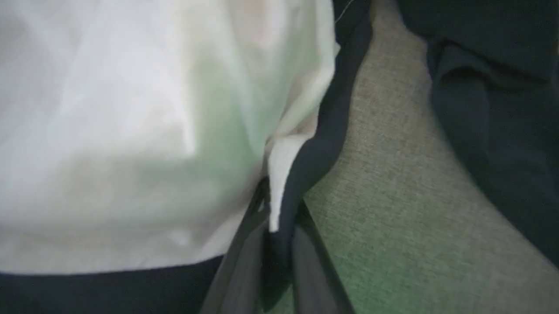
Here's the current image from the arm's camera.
Input: How distant is pixel column 337, row 179 from pixel column 402, row 31, in mm? Tell me briefly.
Output: Straight line: 86 mm.
Input: What distance is there between pixel column 358, row 151 and pixel column 409, row 133, in mm? Tell me briefly.
Output: It comes to 26 mm.
Input: What's the distance from my viewpoint to pixel column 409, row 133, in mm? Tell me briefly.
Output: 100 mm.
Input: So how far away from us is pixel column 363, row 279 in this picture, in mm? Tell me briefly.
Output: I'd say 92 mm.
Input: In this photo, does pixel column 337, row 179 lie less than 160 mm from the point the shot was taken from?
Output: yes
Input: Give me the depth of pixel column 401, row 190. Measure in mm. Tell me briefly.
Output: 97 mm or so.
